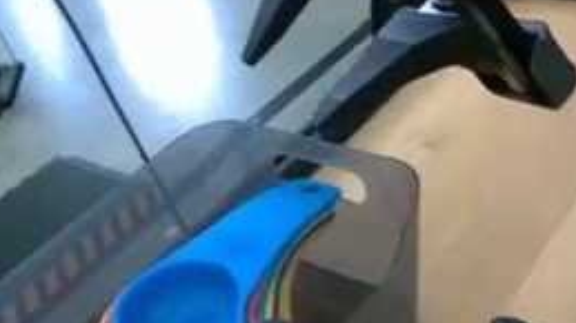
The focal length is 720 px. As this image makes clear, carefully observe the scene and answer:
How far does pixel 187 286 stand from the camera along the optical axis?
0.961 ft

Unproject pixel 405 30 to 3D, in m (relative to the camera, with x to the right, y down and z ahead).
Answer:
(0.051, -0.055, 0.313)

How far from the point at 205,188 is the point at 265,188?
1.23 inches

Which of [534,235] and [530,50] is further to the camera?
[534,235]

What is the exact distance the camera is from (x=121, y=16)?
325.5cm

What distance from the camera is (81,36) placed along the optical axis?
10.439ft

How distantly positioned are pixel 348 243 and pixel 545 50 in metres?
0.128

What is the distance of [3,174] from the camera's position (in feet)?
8.129

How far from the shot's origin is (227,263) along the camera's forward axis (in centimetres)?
29.6

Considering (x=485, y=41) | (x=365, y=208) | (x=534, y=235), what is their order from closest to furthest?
1. (x=485, y=41)
2. (x=365, y=208)
3. (x=534, y=235)

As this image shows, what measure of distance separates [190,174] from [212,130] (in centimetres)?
2.7

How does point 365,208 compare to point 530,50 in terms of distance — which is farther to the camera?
point 365,208

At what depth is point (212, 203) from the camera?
14.88 inches

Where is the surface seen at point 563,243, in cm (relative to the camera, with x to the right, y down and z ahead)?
(14.7, 4.4, 37.3)

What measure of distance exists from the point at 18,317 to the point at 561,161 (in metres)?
0.312

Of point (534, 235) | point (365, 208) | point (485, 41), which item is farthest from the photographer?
point (534, 235)

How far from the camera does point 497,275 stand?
366 millimetres

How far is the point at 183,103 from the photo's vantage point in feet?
8.239

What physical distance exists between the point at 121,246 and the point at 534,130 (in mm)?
270

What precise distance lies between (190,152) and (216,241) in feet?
0.274

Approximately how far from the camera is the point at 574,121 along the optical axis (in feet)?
1.504

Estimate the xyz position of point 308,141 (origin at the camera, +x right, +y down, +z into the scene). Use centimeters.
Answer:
(1.0, -0.9, 35.7)
